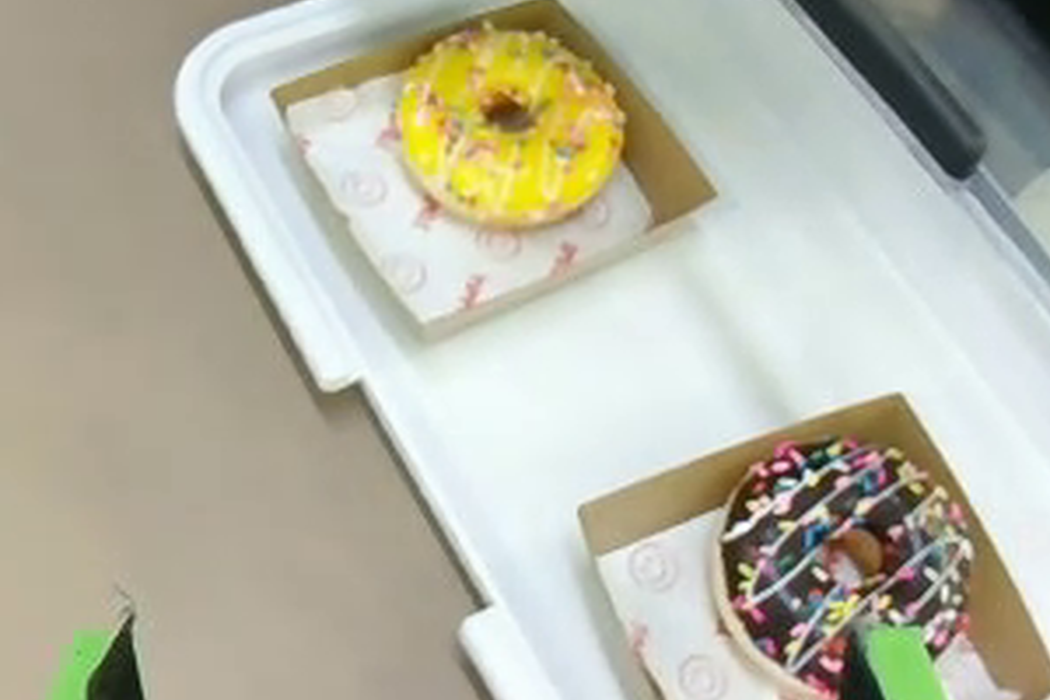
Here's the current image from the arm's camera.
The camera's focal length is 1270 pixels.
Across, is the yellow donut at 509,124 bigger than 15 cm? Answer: no
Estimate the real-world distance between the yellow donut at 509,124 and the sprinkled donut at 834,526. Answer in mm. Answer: approximately 210 mm
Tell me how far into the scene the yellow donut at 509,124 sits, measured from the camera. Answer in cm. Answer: approximately 51.9 cm
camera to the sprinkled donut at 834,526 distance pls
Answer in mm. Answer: approximately 426 mm
